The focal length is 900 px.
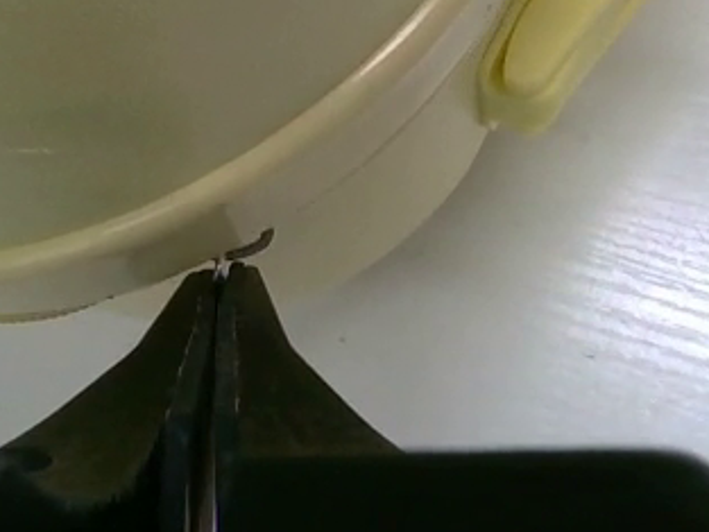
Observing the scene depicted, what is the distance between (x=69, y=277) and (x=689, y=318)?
0.531 ft

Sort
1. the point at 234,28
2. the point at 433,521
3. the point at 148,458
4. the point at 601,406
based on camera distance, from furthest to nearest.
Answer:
the point at 601,406 > the point at 234,28 > the point at 148,458 > the point at 433,521

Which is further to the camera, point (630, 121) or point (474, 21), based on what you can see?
point (630, 121)

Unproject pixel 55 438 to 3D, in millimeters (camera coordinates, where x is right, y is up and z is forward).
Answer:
(-28, -16, 83)

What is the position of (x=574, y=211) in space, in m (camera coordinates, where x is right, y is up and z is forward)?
(0.056, 0.015, 0.243)

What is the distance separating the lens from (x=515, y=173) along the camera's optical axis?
24.9cm

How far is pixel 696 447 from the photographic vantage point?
222mm

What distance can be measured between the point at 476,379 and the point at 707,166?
80mm

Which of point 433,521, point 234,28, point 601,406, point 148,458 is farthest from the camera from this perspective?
point 601,406

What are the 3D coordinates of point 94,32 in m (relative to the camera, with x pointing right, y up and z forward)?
(-0.029, 0.026, 0.097)

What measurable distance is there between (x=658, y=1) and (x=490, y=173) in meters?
0.07

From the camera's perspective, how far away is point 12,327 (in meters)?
0.27

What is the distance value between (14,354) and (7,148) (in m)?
0.17

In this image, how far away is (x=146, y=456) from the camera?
7.6cm

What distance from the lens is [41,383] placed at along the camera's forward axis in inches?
10.15

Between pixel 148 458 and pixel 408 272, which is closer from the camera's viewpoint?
pixel 148 458

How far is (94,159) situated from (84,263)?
16 millimetres

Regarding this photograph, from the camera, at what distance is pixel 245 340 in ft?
0.37

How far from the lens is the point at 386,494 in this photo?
0.04 metres

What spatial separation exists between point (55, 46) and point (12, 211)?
0.03 m

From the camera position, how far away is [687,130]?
0.24m

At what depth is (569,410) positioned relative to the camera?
0.751 feet

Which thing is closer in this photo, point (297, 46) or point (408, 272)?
point (297, 46)
